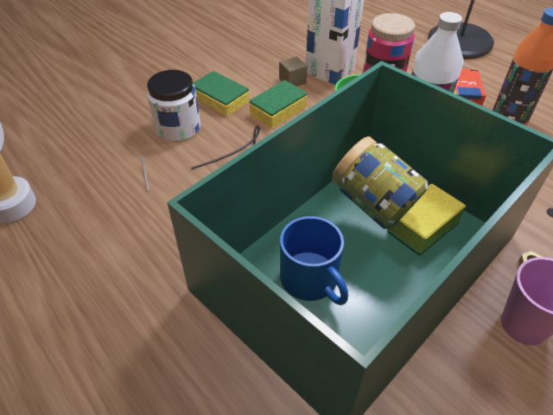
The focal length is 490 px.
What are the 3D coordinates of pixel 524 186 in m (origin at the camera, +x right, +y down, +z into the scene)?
(0.265, -0.023, 0.530)

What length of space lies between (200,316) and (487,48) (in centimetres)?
80.7

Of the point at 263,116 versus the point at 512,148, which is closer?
the point at 512,148

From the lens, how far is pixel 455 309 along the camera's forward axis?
0.62 meters

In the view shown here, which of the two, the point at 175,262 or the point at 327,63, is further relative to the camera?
the point at 327,63

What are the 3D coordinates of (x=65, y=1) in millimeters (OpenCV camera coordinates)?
(-528, -515, 1206)

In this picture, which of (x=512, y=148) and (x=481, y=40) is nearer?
(x=512, y=148)

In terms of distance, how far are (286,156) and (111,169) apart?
1.076 ft

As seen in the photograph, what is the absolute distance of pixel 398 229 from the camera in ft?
2.23

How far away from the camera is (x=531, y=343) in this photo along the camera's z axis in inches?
23.04

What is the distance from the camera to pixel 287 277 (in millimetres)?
612

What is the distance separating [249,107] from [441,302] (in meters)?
0.53

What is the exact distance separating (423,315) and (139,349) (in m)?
0.33

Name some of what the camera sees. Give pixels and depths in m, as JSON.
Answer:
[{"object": "sponge", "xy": [428, 220], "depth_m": 0.665}, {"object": "jar", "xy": [378, 182], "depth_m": 0.603}]

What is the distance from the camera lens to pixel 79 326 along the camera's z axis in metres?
0.60

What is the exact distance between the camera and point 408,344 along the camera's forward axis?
50.0 centimetres

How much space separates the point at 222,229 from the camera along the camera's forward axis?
609mm

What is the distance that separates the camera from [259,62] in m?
1.01
